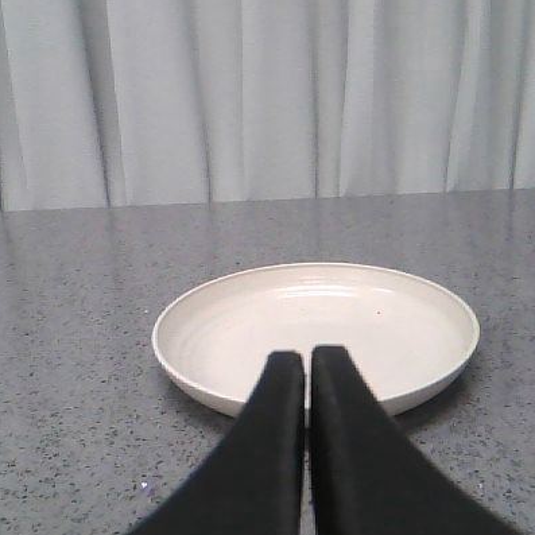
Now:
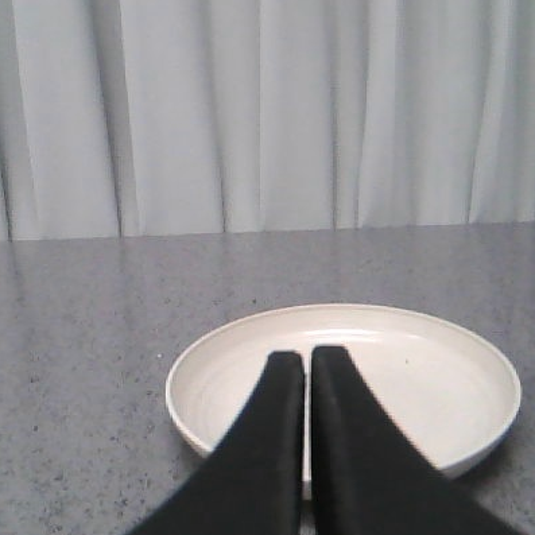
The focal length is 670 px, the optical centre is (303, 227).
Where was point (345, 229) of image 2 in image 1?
[327, 198]
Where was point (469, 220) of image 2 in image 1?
[446, 188]
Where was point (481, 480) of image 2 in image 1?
[441, 410]
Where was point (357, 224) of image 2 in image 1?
[338, 193]
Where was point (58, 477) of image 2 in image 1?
[54, 414]
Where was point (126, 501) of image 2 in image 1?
[116, 432]
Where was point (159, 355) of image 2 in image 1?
[147, 311]
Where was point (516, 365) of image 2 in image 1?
[479, 314]
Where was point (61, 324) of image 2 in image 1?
[53, 285]
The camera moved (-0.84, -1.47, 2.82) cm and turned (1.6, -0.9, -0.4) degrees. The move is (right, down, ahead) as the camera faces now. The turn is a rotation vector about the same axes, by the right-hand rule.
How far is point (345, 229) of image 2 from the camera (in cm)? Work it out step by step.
Same point in image 1: (327, 198)
Lens distortion: small
Corrected for the turn = (327, 198) rotated by (-1.6, 0.9, 0.4) degrees = (338, 217)
Disparity in y = 217 − 229 = -12 px
Pixels from centre = 217 − 227 = -10 px
Depth = (focal length × move down − pixels from centre × move ahead) / disparity = (670 × (-1.47) − (-10) × 2.82) / (-12) = (-984.9 − (-28.2)) / (-12) = -956.7 / (-12) = 79.7 cm
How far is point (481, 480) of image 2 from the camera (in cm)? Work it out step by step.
Same point in image 1: (441, 410)
Lens distortion: small
Corrected for the turn = (441, 410) rotated by (-1.6, 0.9, 0.4) degrees = (452, 432)
Disparity in y = 432 − 480 = -48 px
Pixels from centre = 432 − 227 = 205 px
Depth = (focal length × move down − pixels from centre × move ahead) / disparity = (670 × (-1.47) − 205 × 2.82) / (-48) = (-984.9 − 578.1) / (-48) = -1563 / (-48) = 32.6 cm
